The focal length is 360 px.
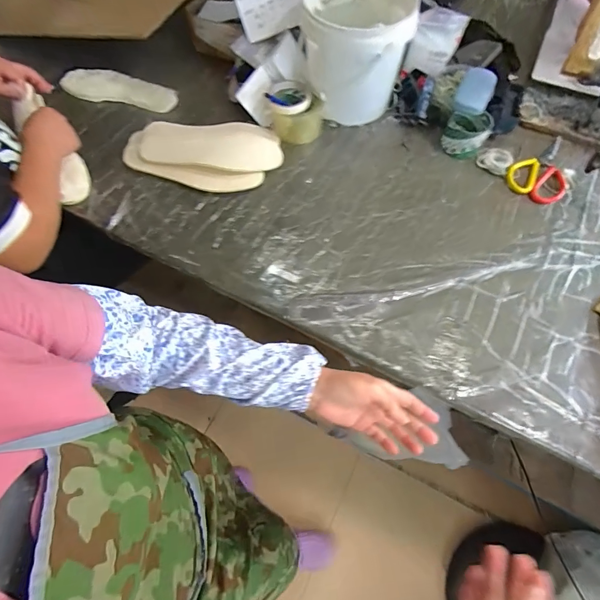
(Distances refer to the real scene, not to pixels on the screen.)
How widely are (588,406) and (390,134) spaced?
609 mm

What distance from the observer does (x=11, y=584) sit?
192mm

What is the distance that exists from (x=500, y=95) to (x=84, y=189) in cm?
84.3

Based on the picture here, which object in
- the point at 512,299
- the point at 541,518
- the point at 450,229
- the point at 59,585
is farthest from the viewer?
the point at 541,518

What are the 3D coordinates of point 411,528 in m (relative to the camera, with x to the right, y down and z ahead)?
(0.339, 0.692, 1.100)

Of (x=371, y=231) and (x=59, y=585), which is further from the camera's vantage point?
(x=371, y=231)

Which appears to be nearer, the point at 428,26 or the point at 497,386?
the point at 497,386

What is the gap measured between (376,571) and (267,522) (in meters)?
0.590

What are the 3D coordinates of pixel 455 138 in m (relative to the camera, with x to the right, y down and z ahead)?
(0.311, -0.323, 0.726)

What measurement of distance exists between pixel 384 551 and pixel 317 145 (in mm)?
1145

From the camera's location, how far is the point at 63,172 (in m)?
0.685

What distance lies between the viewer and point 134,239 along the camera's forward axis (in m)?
0.654

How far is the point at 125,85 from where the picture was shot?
2.683 feet

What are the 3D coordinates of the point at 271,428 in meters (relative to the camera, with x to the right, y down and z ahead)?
(-0.098, 0.435, 1.234)

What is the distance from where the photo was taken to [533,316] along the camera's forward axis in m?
0.590

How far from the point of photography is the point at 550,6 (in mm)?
939

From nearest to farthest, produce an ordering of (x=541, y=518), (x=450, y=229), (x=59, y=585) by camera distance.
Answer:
(x=59, y=585) → (x=450, y=229) → (x=541, y=518)

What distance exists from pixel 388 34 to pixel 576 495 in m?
1.181

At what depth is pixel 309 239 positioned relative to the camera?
658 millimetres

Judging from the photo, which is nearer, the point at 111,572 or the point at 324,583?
the point at 111,572

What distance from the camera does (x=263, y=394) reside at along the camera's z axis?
0.400 metres

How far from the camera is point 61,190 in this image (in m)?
0.661

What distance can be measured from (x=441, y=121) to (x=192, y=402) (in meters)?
1.098
